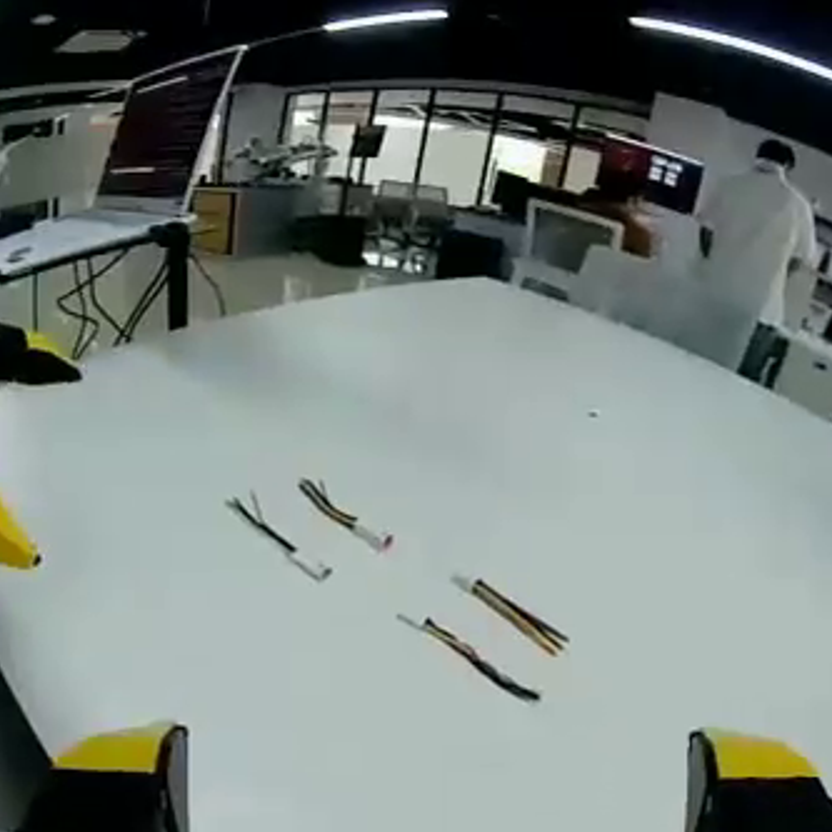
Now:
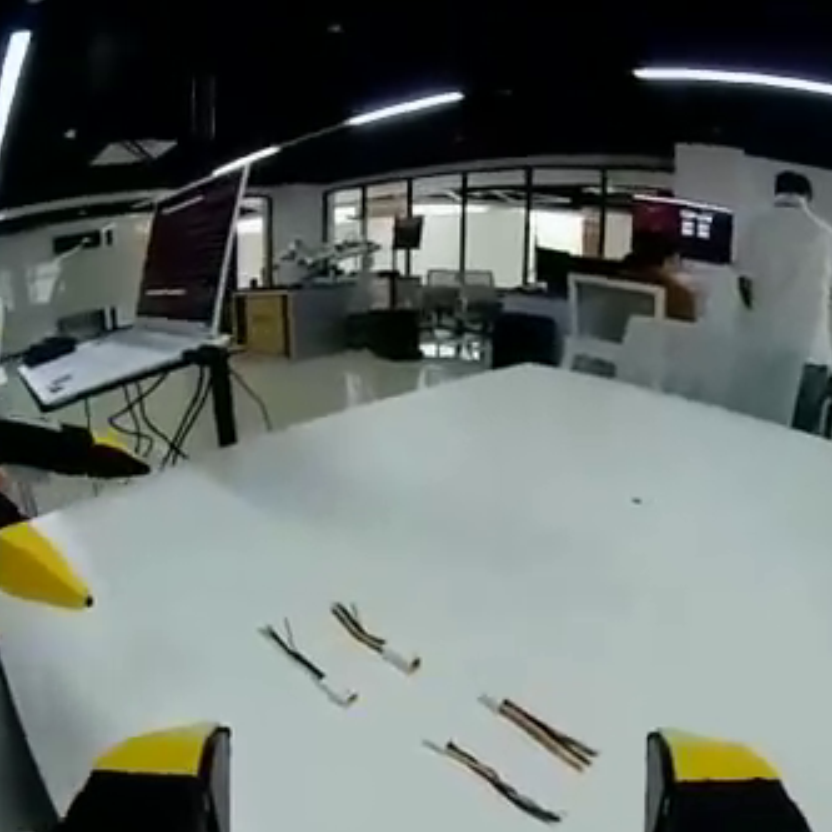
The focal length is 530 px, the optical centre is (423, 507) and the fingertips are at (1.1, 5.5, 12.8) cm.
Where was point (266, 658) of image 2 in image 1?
[234, 530]
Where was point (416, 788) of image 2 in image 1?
[389, 662]
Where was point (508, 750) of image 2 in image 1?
[483, 629]
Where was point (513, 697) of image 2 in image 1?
[486, 580]
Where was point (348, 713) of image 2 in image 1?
[321, 586]
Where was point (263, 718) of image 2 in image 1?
[233, 590]
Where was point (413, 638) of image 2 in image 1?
[382, 519]
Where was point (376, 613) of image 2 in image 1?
[343, 493]
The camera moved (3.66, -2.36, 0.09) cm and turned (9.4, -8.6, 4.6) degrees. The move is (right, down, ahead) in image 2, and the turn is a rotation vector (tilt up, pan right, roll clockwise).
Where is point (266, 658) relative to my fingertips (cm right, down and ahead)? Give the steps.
In image 1: (234, 530)
Lens distortion: small
Without the rotation = (234, 530) rotated by (-9.4, 8.6, -4.6) degrees = (322, 628)
Shift in x = 322 - 266 = 56 px
Pixels from centre = 322 - 423 = -101 px
Depth = (focal length · move right - pixels from centre · move ahead) / shift = (530 · 3.66 - (-101) · 0.09) / 56 = (1939.8 - (-9.09)) / 56 = 1948.89 / 56 = 34.8 cm
Right of the camera ≈ -11.0 cm
Down from the camera ≈ 10.5 cm
Offset = (right, down, depth) - fingertips = (-11.0, 10.5, 34.8) - (1.1, 5.5, 12.8) = (-12.1, 5.0, 22.0) cm
Between the fingers? no
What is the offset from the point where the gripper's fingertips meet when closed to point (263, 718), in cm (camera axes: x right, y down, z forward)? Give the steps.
In image 1: (233, 590)
Lens distortion: too large to triangulate
Depth by eye ≈ 29.1 cm
Right of the camera ≈ -9.6 cm
Down from the camera ≈ 12.7 cm
Offset = (right, down, depth) - fingertips = (-9.6, 12.7, 29.1) - (1.1, 5.5, 12.8) = (-10.7, 7.2, 16.3) cm
Between the fingers? no
